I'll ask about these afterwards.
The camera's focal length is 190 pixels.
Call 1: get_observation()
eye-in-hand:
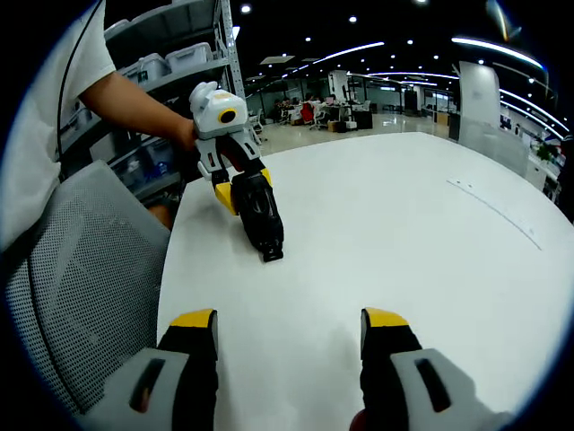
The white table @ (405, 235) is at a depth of 0.219 m.
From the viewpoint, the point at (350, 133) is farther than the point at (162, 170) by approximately 2.857 m.
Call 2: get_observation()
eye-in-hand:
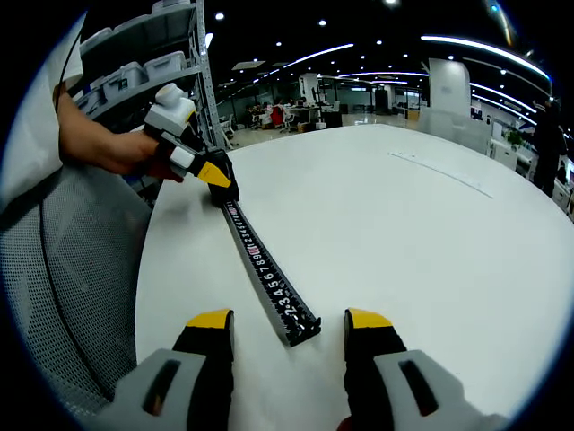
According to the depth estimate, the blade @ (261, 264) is 0.175 m from the camera.
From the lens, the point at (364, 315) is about 0.096 m away.
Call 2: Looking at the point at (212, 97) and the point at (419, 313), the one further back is the point at (212, 97).
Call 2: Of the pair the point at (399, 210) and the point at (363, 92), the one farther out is the point at (363, 92).
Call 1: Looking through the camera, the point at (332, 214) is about 0.280 m away.
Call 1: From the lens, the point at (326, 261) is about 0.209 m away.
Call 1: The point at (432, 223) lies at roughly 0.225 m from the camera.
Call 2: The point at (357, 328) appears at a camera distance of 0.085 m.
